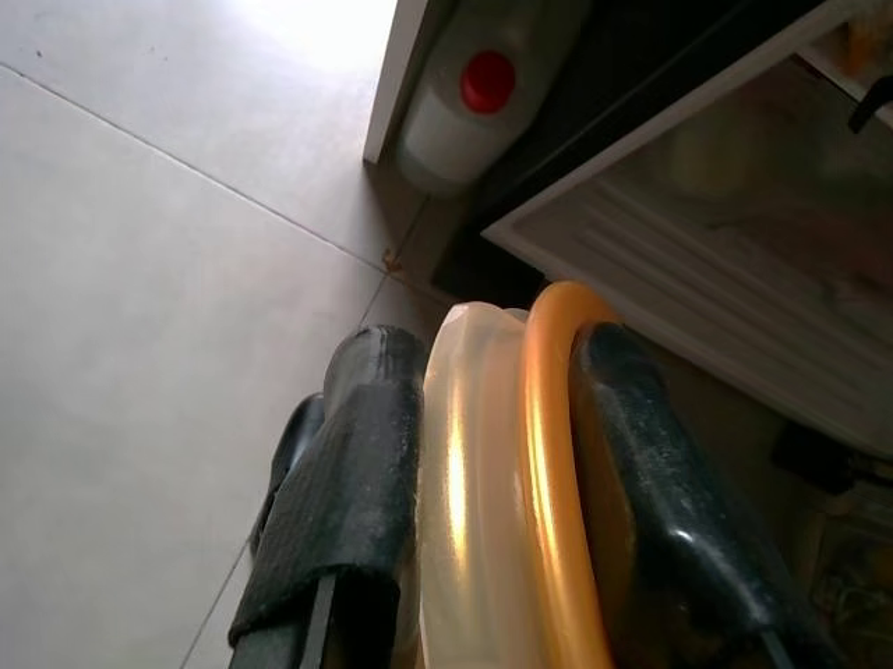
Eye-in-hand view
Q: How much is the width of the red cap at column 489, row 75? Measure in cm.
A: 4
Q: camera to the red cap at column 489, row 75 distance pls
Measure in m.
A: 0.41
